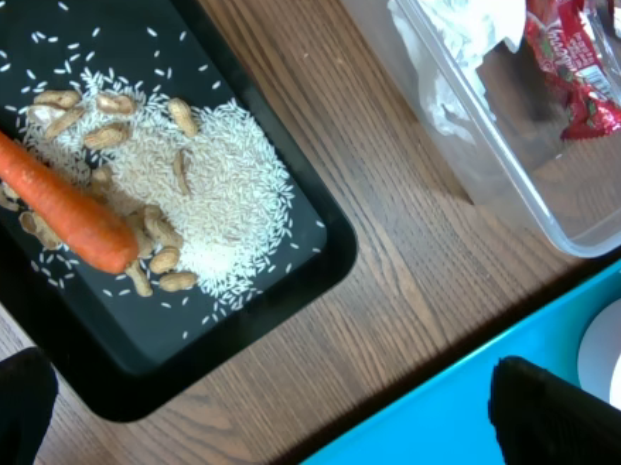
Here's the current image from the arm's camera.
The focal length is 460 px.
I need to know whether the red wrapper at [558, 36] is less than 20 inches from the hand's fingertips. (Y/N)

Y.

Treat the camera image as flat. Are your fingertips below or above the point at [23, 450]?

Above.

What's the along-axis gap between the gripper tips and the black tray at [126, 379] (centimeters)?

Approximately 15 centimeters.

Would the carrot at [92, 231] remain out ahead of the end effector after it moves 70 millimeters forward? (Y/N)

Y.

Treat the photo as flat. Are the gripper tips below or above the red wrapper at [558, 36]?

Below.

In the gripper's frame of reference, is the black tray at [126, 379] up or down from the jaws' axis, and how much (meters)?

0.16 meters down.

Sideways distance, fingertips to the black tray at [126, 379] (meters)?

0.10 meters left.

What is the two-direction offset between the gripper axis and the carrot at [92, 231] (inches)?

4 inches left; 2 inches down.

